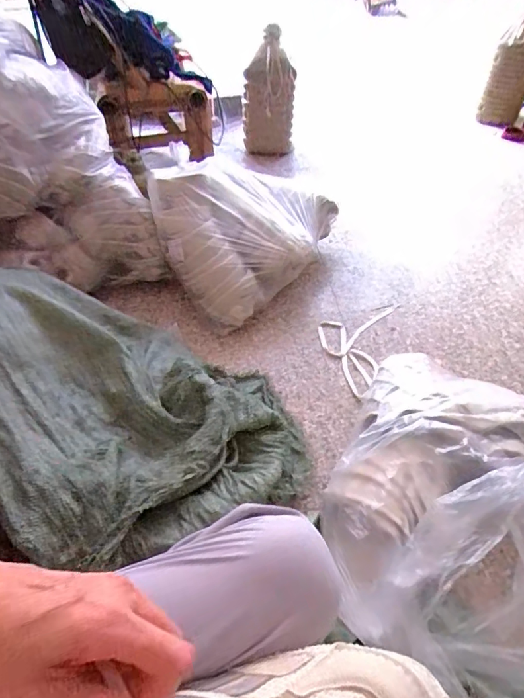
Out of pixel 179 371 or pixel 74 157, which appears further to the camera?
pixel 74 157

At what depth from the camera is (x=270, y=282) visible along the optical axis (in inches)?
44.37

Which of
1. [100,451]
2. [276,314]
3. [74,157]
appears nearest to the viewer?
[100,451]

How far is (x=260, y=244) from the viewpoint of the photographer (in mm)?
1113

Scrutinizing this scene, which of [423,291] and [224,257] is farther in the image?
[423,291]

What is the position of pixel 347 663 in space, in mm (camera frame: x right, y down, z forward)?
(55, 203, 292)

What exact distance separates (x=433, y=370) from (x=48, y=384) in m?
0.708

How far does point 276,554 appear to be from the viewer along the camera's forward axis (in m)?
0.352

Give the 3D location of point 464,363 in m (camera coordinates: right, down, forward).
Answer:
(0.467, 0.034, 1.046)

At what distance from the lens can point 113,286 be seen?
117.1 centimetres

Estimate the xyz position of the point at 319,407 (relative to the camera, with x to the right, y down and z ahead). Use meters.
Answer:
(0.124, 0.126, 0.973)

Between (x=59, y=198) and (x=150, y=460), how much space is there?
633mm

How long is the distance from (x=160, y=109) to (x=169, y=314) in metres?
0.684

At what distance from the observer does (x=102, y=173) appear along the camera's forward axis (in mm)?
1075

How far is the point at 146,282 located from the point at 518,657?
103.4 cm

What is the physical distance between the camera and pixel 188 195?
105.3 cm

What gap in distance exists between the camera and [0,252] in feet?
3.480

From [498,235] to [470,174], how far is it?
1.222ft

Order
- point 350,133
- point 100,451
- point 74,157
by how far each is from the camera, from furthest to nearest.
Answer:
1. point 350,133
2. point 74,157
3. point 100,451

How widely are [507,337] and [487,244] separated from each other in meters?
0.390

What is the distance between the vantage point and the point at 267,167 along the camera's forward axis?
175.5cm

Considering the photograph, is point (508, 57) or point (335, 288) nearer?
point (335, 288)

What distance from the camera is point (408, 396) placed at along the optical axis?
31.52 inches
